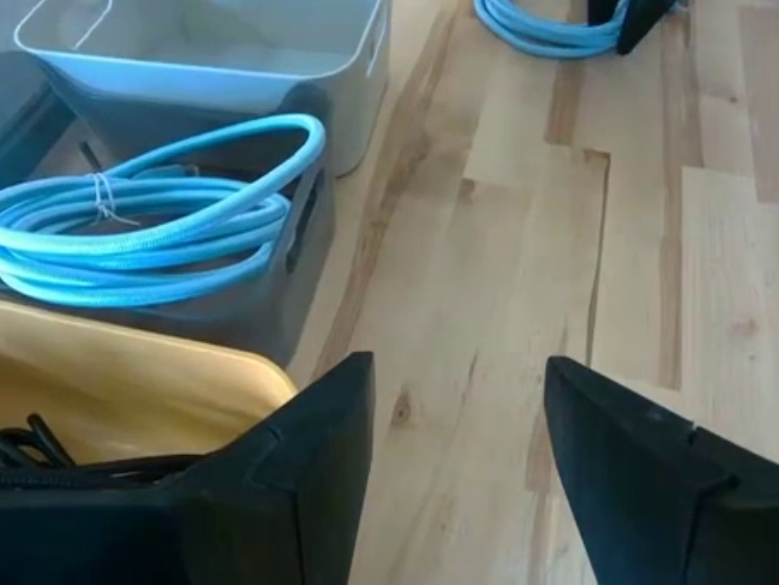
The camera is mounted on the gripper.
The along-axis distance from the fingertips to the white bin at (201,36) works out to 37.0cm.
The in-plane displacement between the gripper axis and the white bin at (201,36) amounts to 17.3cm to the left and 8.8cm up.
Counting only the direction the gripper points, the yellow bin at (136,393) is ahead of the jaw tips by 10.8cm.
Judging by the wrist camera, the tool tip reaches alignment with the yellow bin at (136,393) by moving down.
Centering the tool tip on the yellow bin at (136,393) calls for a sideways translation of 12.7cm to the left.
